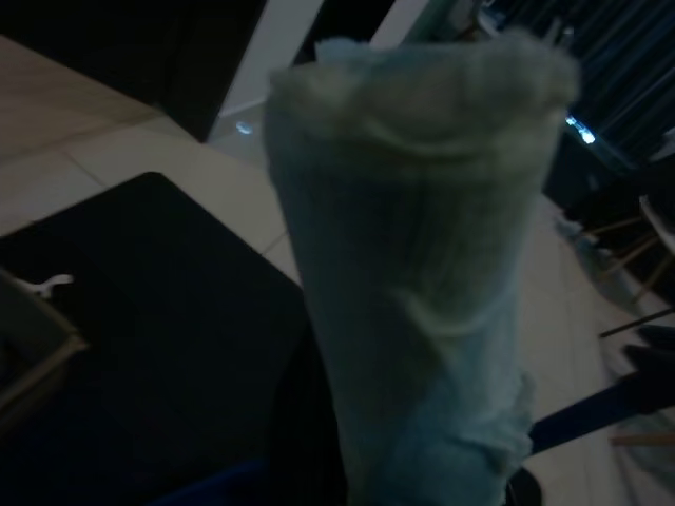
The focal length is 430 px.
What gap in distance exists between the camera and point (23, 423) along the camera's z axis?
2.175ft

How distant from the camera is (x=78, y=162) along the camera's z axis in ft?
3.334

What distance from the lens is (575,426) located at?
1.310 feet

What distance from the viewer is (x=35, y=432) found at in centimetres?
66.4

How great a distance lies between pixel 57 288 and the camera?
2.647 feet

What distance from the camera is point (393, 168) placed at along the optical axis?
0.132m

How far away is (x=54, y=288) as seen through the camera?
0.804 metres
